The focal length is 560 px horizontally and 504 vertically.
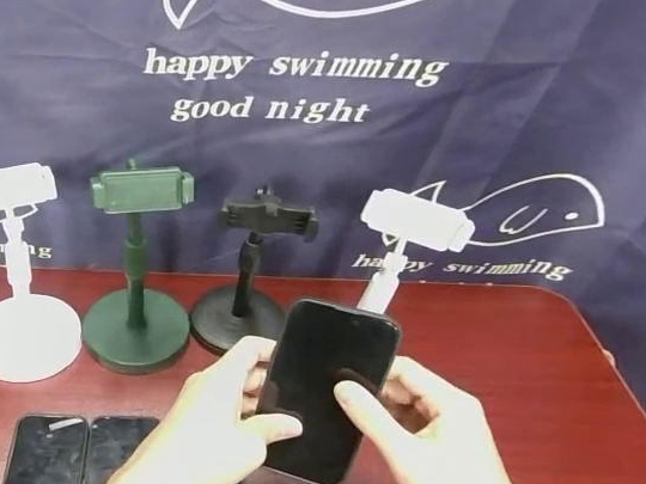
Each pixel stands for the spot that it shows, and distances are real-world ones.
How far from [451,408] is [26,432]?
38.3 cm

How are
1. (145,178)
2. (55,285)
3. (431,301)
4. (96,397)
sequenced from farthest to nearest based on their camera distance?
(431,301) > (55,285) > (96,397) > (145,178)

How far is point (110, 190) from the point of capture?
40.5 cm

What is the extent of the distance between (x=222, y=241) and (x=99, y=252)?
0.496ft

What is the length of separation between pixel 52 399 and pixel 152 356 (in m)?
0.119

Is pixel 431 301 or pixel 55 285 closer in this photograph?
pixel 55 285

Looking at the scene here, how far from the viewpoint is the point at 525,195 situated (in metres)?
0.723

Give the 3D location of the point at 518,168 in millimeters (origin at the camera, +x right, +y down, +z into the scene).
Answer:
(184, -80, 662)

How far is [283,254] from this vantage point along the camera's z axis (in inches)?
27.80

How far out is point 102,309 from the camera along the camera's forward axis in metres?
0.615

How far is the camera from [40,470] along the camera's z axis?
46.0cm

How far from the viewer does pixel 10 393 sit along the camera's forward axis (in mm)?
515

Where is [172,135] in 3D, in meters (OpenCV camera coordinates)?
(-0.142, -0.117, 0.541)

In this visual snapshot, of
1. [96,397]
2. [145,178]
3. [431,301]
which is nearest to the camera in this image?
[145,178]

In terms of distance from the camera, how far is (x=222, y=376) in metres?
0.373

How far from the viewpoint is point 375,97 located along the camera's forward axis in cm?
56.0

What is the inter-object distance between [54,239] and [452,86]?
443mm

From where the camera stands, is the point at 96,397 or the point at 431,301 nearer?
the point at 96,397

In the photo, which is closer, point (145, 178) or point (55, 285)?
point (145, 178)

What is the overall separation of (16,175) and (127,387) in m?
0.282

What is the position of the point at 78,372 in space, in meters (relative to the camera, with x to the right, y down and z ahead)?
(-0.256, 0.157, 0.562)

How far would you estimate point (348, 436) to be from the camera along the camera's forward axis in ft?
1.348

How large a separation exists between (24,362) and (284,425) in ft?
1.020
